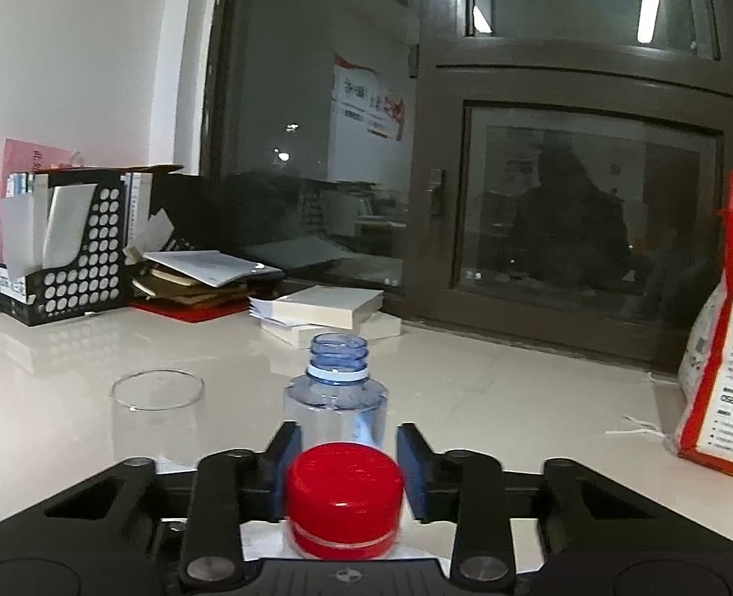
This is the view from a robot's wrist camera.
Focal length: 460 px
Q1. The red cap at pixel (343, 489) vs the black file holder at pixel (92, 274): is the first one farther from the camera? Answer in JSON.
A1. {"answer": false}

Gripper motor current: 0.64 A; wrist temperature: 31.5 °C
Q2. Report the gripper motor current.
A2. 0.64 A

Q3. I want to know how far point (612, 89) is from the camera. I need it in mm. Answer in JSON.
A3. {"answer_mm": 721}

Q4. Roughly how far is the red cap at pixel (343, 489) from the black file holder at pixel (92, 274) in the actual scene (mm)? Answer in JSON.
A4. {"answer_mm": 961}

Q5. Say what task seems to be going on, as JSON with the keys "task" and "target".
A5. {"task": "gripping or handling a capped object between the jaws", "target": "the item with the red cap"}

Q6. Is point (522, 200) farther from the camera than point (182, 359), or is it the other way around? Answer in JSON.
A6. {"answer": "point (522, 200)"}

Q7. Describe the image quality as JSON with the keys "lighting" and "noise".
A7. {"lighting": "indoor artificial light, with dark window glass behind", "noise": "somewhat grainy"}

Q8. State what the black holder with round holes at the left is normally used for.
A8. It is used for keeping papers and folders upright and organised.

